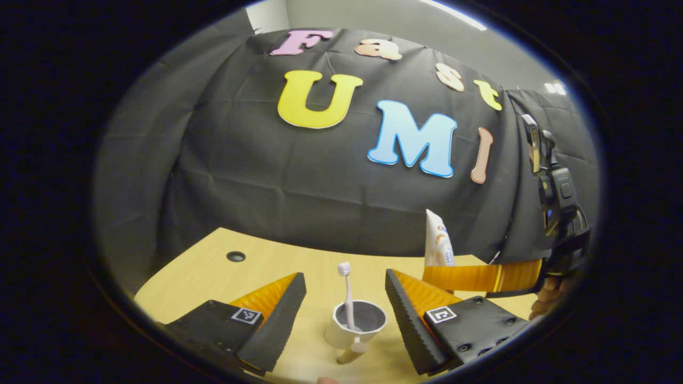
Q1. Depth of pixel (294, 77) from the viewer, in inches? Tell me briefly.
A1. 20.9 in.

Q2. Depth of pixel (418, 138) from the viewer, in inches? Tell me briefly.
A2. 23.3 in.

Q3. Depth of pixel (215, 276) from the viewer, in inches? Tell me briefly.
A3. 11.7 in.

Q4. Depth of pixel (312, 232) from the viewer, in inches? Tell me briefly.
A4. 25.0 in.

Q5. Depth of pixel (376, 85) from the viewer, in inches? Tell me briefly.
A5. 22.9 in.

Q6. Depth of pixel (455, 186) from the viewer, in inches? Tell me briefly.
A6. 24.7 in.

